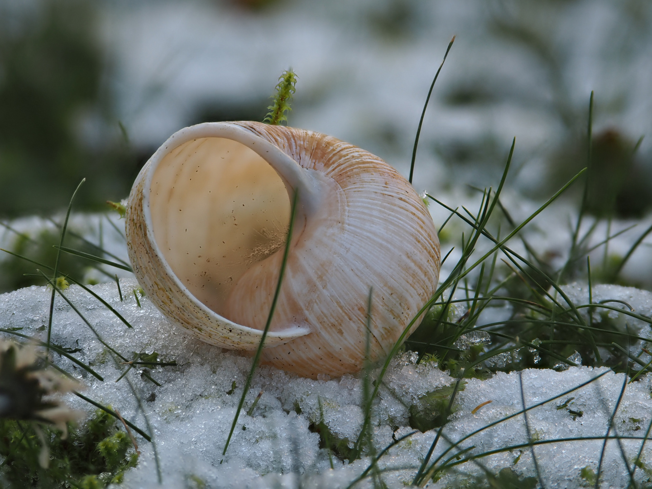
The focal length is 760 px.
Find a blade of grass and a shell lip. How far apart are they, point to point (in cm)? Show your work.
Blade of grass: pixel (266, 324), depth: about 8.1 cm
Shell lip: pixel (146, 213), depth: about 8.9 cm
Gap across the image: about 1.9 cm
Depth gap = 8.9 - 8.1 = 0.8 cm
Straight-line distance = sqrt(gap across the image^2 + depth gap^2) = sqrt(1.9^2 + 0.8^2) = 2.1 cm
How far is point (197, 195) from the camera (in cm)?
11.0
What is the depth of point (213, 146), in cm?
10.6
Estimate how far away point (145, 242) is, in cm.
8.9
